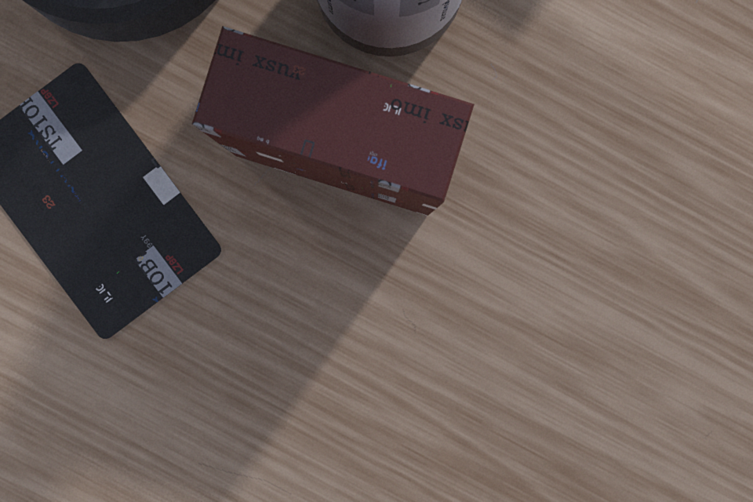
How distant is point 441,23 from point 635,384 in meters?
0.144

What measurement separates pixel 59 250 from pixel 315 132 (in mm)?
133

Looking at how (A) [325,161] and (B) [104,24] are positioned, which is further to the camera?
(B) [104,24]

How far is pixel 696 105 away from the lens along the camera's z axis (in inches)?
14.08

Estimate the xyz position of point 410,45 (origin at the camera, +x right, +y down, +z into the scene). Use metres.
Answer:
(0.012, -0.071, 0.345)

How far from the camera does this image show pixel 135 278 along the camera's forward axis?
356 millimetres

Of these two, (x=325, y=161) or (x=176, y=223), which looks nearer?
(x=325, y=161)

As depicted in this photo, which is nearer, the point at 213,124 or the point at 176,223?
the point at 213,124

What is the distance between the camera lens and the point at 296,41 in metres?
0.358

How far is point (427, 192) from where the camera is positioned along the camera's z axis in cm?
27.0

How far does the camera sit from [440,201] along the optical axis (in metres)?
0.271

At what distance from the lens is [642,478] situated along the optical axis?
357 millimetres

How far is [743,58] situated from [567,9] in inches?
2.57

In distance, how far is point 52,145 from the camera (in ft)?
1.170

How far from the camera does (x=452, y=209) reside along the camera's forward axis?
35.7 centimetres

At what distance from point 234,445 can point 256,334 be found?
4.0 cm

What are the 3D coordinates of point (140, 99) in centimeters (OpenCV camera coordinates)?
(-8.4, -5.4, 35.8)
